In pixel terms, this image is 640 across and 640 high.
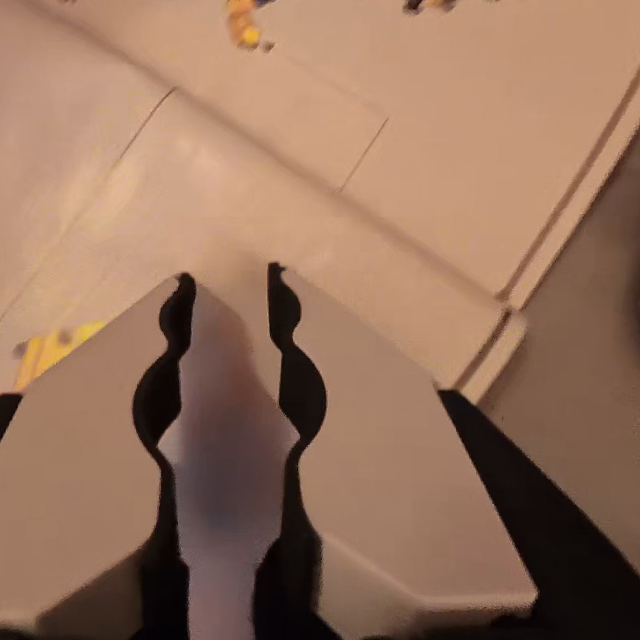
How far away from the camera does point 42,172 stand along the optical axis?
15.2 cm

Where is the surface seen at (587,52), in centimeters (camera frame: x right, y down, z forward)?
(7.8, -8.0, 19.4)

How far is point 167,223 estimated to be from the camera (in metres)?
0.153

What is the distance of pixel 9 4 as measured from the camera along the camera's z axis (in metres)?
0.158

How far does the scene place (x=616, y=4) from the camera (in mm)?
199

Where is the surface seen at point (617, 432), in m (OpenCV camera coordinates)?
(0.079, 0.031, 0.175)

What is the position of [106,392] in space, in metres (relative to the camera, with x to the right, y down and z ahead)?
(-0.034, 0.012, 0.090)

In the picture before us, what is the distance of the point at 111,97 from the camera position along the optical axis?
0.510 feet

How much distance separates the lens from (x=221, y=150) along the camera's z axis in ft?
0.515

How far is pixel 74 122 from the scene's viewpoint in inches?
6.04

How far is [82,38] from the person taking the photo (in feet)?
0.522

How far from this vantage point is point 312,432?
10.0cm
